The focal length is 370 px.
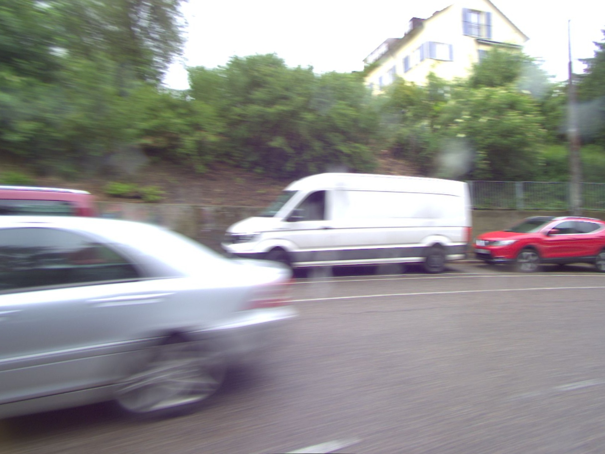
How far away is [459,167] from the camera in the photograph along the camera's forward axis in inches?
650

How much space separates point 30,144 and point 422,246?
11873 millimetres

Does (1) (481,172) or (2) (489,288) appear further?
(1) (481,172)

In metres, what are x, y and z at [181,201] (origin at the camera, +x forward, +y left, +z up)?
(12.49, 3.99, 0.81)

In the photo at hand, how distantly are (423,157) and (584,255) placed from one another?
889 cm

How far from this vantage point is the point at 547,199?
16478 millimetres

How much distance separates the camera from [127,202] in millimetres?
11765

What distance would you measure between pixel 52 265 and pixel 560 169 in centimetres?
2093

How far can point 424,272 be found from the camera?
31.9 ft

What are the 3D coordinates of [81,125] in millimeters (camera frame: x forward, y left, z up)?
(11254, 6506, 2875)

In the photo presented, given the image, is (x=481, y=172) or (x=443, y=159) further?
(x=443, y=159)

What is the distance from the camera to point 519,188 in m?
16.9

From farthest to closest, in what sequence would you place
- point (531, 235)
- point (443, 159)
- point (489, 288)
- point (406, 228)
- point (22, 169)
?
point (443, 159) → point (22, 169) → point (531, 235) → point (406, 228) → point (489, 288)

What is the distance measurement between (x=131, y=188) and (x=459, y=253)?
10296 millimetres

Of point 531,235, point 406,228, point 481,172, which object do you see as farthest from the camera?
point 481,172

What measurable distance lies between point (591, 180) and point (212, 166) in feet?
57.3

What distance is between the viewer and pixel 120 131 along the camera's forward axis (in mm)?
12340

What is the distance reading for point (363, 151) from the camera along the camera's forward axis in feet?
52.4

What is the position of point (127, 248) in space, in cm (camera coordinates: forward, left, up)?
(289, 133, -16)

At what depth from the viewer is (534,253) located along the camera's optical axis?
1066cm

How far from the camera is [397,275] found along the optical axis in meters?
9.30

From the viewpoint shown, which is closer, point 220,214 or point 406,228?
point 406,228

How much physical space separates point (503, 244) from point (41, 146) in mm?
13659
